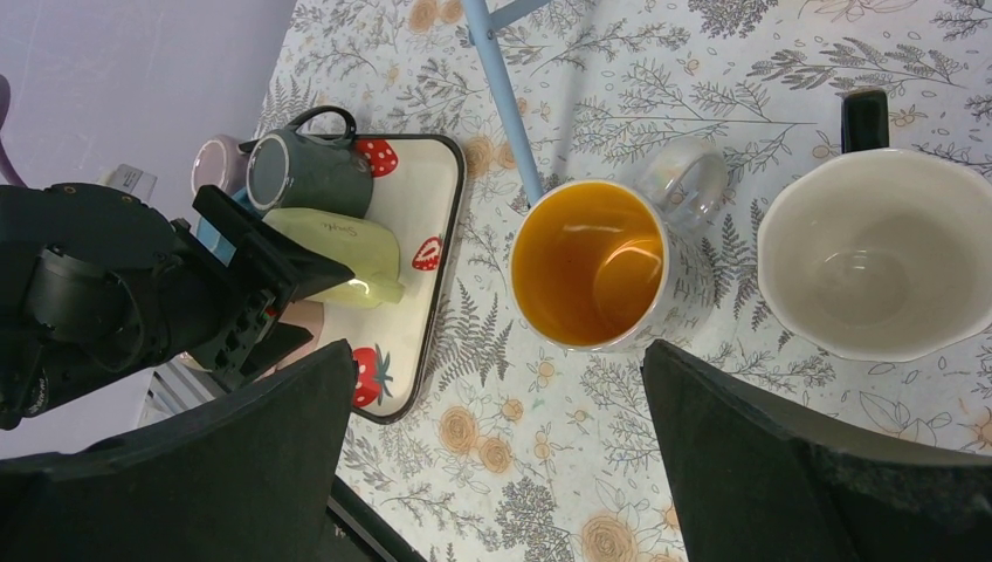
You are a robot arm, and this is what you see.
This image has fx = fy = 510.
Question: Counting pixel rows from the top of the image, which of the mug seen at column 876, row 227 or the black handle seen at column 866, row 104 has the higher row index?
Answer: the mug

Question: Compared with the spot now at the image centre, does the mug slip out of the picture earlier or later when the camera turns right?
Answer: later

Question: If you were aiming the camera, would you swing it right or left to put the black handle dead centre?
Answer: right

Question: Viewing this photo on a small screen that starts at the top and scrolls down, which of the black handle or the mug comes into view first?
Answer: the black handle

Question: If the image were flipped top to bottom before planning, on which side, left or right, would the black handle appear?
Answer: right

